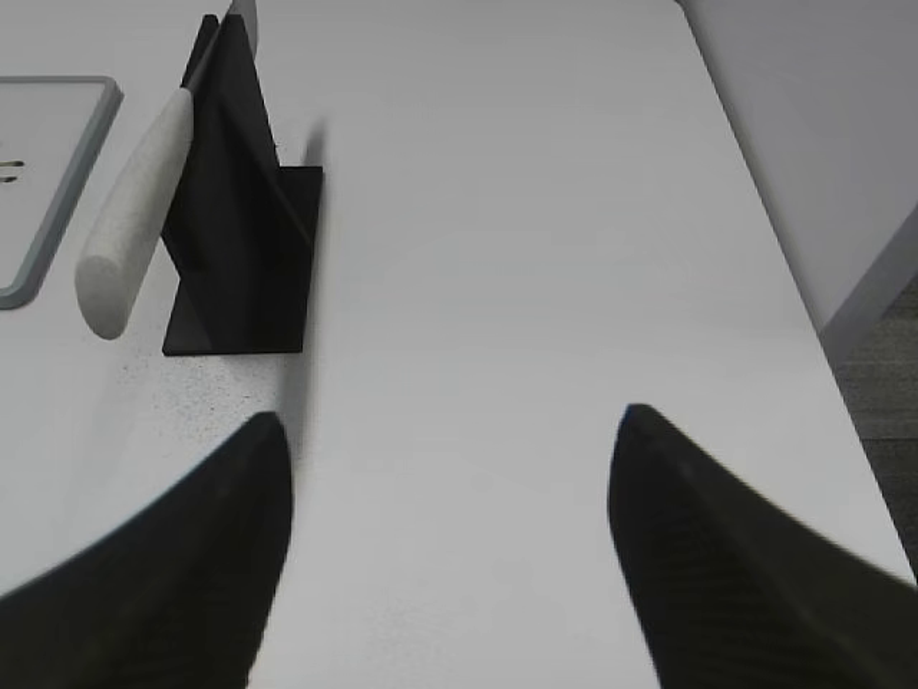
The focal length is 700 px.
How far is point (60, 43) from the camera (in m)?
0.590
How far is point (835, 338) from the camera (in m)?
0.425
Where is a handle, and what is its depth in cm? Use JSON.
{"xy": [119, 247], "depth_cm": 25.8}
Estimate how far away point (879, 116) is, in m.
0.377
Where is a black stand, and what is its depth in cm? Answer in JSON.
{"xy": [244, 214], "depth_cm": 39.5}
